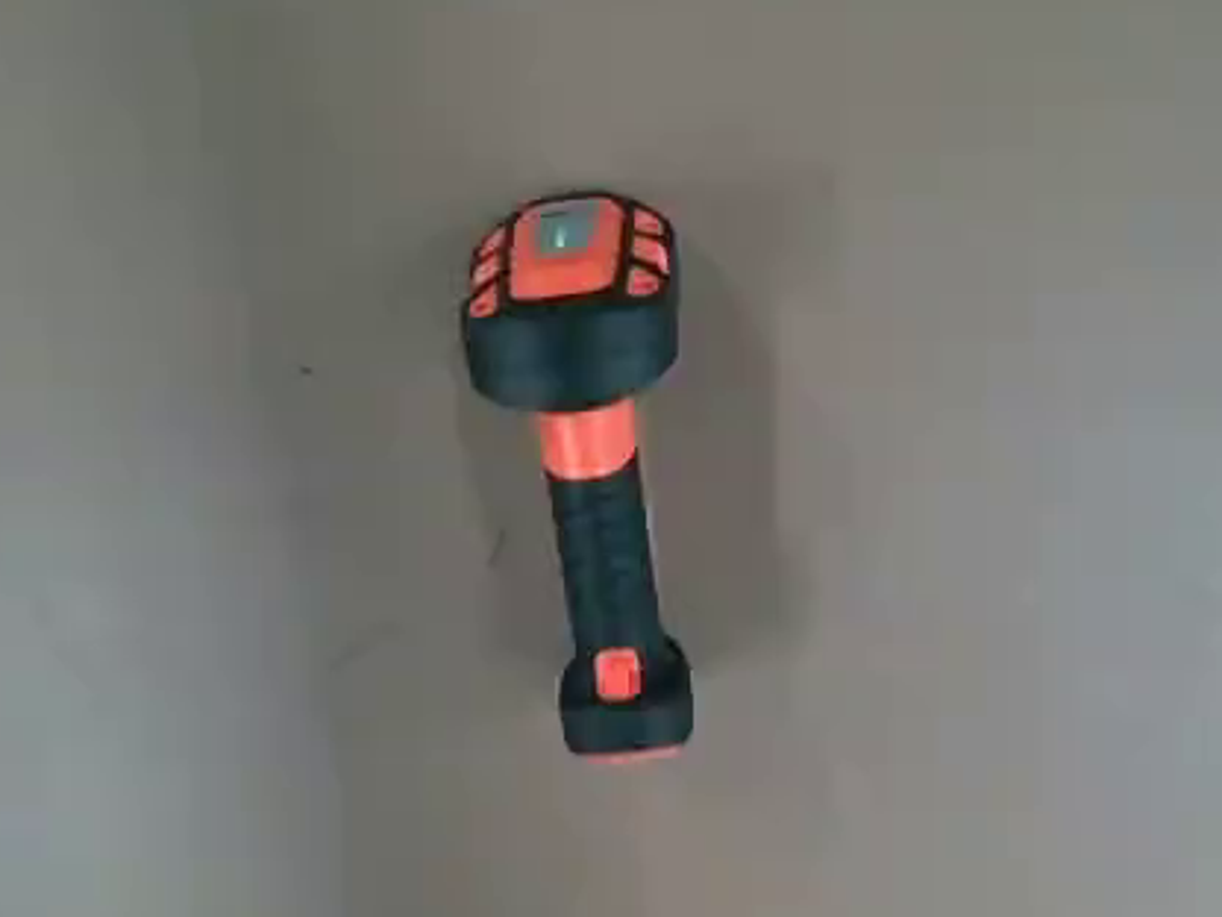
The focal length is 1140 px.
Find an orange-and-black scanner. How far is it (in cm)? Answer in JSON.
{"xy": [571, 313], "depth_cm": 34.0}
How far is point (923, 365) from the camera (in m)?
0.424
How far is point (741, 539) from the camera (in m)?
0.444
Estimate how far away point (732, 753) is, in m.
0.467
